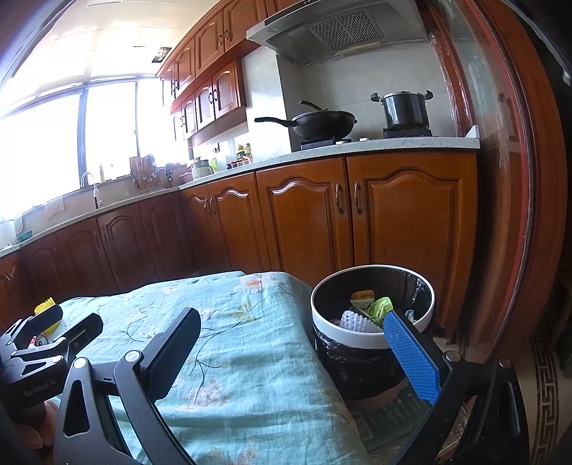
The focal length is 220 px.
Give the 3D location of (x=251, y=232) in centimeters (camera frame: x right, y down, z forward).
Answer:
(-19.6, -6.4, 112.2)

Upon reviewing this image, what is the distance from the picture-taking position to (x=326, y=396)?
18.9cm

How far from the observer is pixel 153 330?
309mm

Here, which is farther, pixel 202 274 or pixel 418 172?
pixel 202 274

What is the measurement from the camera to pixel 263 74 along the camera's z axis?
3.470 ft

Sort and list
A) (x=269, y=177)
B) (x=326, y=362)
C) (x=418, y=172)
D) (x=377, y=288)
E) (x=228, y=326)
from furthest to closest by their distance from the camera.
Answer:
(x=269, y=177) > (x=418, y=172) > (x=377, y=288) > (x=228, y=326) > (x=326, y=362)

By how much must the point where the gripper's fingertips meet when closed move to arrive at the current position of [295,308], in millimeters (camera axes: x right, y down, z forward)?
(8, 66, 219)

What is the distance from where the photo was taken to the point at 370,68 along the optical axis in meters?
0.919

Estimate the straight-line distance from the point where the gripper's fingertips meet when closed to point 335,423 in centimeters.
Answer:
14.2

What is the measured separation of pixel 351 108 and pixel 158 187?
1.634 metres

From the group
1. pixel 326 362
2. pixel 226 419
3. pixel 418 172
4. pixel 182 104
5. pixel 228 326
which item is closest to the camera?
pixel 226 419

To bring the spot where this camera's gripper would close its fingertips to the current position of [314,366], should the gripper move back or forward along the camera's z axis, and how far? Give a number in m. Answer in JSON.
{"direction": "forward", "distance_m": 0.101}

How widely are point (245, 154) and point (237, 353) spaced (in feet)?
5.244

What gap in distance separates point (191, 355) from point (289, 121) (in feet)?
3.228

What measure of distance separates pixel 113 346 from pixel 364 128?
4.630 ft

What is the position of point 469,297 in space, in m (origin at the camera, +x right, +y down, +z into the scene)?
(0.705, 0.205, 0.636)

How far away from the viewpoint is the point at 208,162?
1593 millimetres

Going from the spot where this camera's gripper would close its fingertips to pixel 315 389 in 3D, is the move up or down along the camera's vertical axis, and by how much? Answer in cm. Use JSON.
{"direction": "down", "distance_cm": 11.6}

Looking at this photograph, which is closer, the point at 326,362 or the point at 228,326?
the point at 326,362

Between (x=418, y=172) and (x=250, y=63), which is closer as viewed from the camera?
(x=418, y=172)

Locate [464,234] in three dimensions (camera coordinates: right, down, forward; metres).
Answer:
(0.540, -0.034, 0.524)

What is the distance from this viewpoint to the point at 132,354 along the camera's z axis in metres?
0.061

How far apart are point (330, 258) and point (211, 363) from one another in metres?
0.701

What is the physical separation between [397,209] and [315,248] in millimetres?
378

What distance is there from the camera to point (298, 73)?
1.116 m

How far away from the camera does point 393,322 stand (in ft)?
0.323

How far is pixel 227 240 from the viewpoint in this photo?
1282 mm
